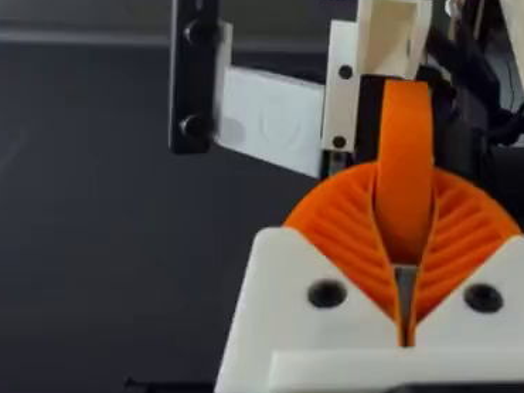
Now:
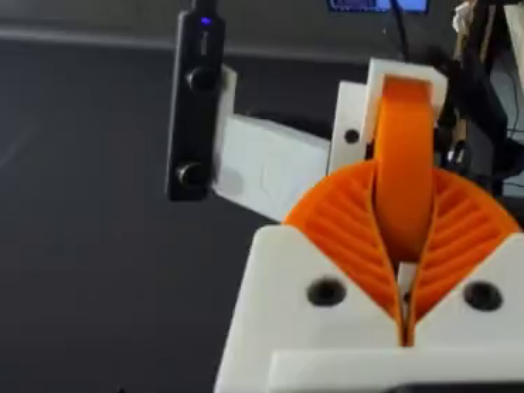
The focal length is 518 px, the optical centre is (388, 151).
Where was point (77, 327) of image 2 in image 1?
[82, 323]
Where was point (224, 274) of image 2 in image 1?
[226, 266]
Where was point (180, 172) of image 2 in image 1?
[182, 124]
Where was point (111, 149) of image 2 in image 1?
[108, 147]
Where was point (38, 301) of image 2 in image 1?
[42, 299]
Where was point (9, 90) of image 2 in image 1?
[3, 92]
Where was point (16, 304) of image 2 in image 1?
[20, 303]
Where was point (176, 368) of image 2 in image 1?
[182, 359]
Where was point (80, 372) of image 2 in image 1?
[86, 367]
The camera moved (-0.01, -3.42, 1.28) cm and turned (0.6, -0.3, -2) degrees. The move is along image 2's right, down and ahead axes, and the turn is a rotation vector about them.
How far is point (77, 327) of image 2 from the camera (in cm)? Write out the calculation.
In image 1: (82, 323)
Lens distortion: small
Without the rotation = (82, 323) rotated by (-0.6, 0.3, 2) degrees = (79, 318)
Shift in y = 318 - 327 = -9 px, too small to triangulate
Estimated depth ≈ 223.0 cm
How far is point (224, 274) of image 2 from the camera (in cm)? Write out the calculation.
In image 1: (226, 266)
Lens distortion: small
Without the rotation = (226, 266) rotated by (-0.6, 0.3, 2) degrees = (225, 266)
Shift in y = 266 - 274 = -8 px, too small to triangulate
Estimated depth ≈ 241.7 cm
